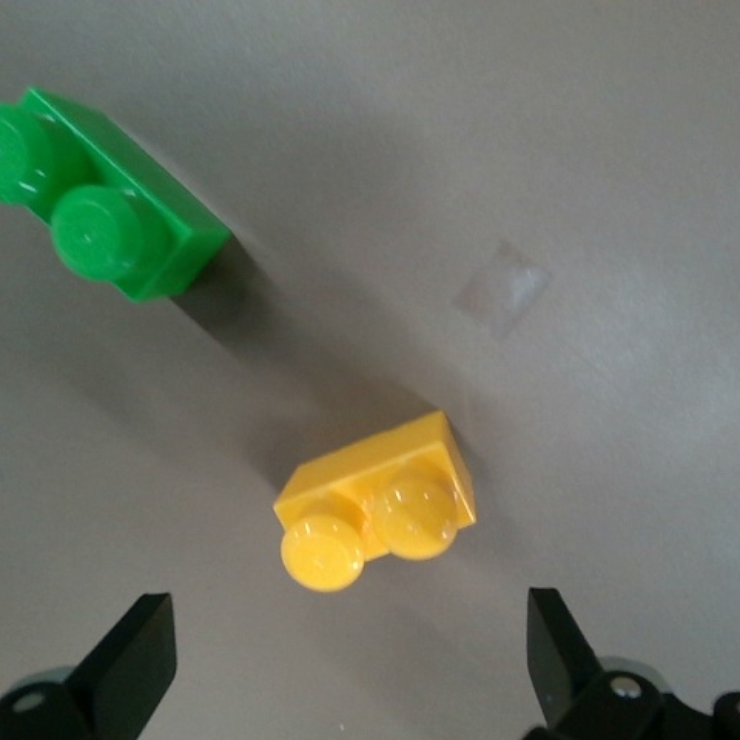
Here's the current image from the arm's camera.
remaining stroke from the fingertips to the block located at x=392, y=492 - 1.1 in
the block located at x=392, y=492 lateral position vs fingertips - 0.4 in to the right
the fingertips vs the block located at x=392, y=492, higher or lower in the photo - Lower
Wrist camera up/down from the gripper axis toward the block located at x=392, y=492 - Up
